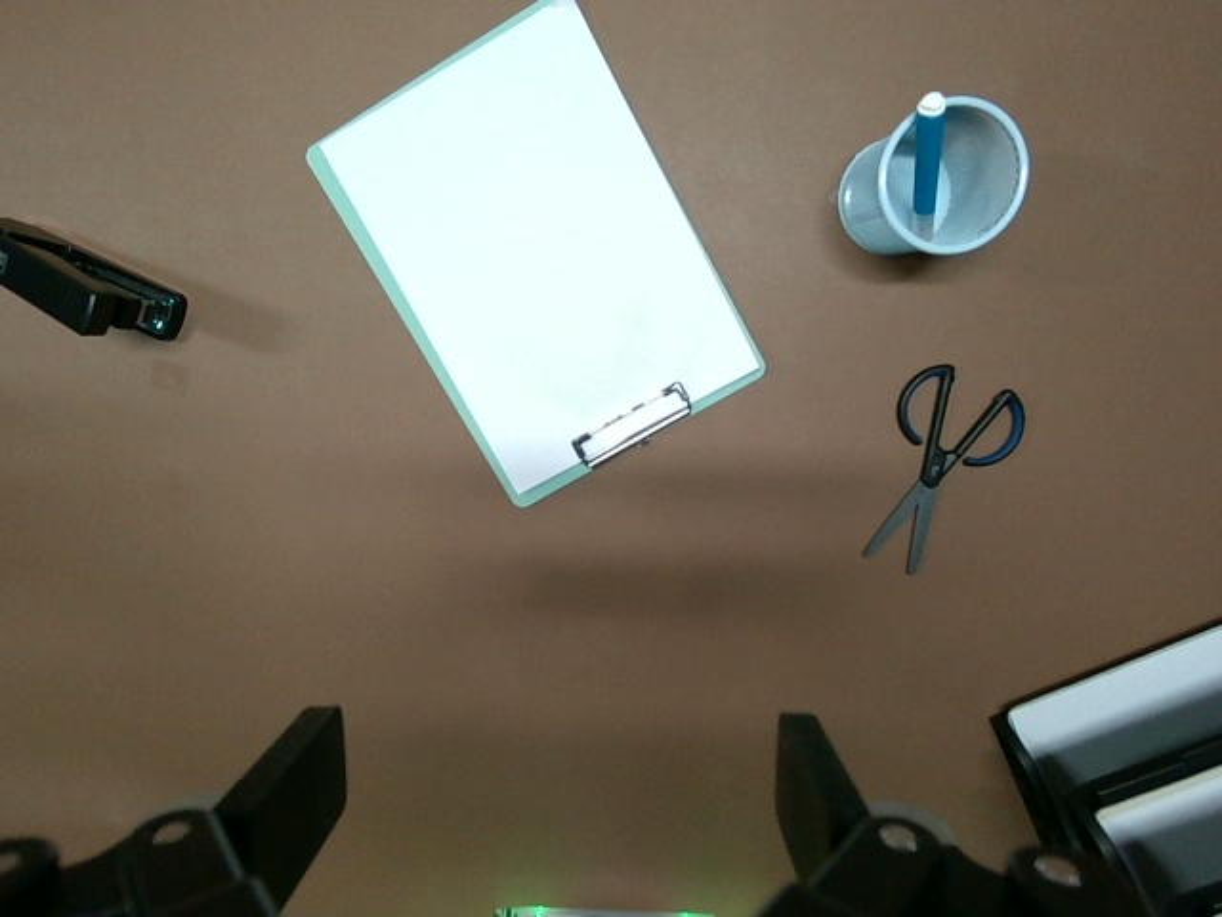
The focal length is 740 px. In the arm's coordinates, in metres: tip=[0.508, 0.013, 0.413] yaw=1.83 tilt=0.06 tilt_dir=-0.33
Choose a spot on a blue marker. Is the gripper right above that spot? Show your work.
Blue marker: pixel (930, 113)
Where the gripper would land: (612, 453)
Error right in the picture ≈ 0.185 m
Error up in the picture ≈ 0.210 m
Picture right, in the arm's axes = (cos(yaw), sin(yaw)) = (cos(1.83), sin(1.83)) = (-0.256, 0.967)
Picture up, in the arm's axes = (-sin(yaw), cos(yaw)) = (-0.967, -0.256)
Move = error right * picture right + error up * picture up = 0.185 * (-0.256, 0.967) + 0.210 * (-0.967, -0.256) = (-0.250, 0.125) m
New position = tip + move = (0.508, 0.013) + (-0.250, 0.125) = (0.258, 0.138) m
Length of the move = sqrt((-0.250)^2 + 0.125^2) = 0.280 m
Lined up (within 0.02 m)? 0.280 >= 0.02, so no
